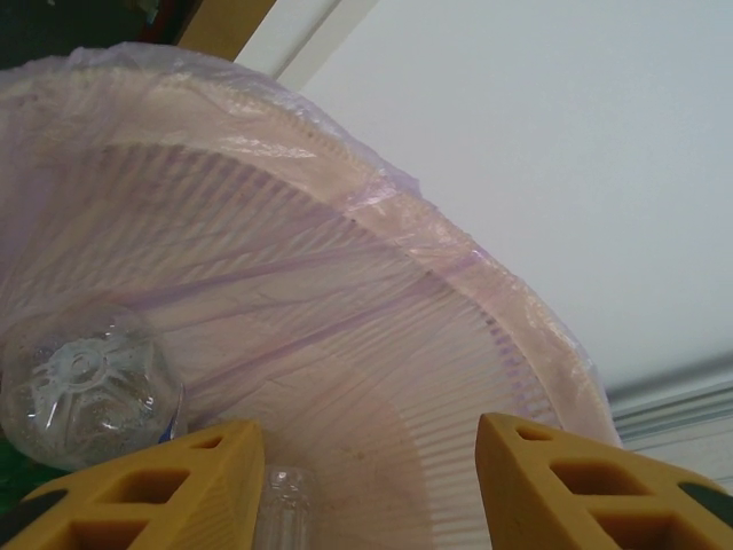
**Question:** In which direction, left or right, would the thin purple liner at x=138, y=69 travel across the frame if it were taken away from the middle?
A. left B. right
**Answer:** A.

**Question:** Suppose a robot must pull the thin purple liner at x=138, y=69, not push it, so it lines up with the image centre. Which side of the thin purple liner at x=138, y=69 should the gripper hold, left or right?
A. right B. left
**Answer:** A.

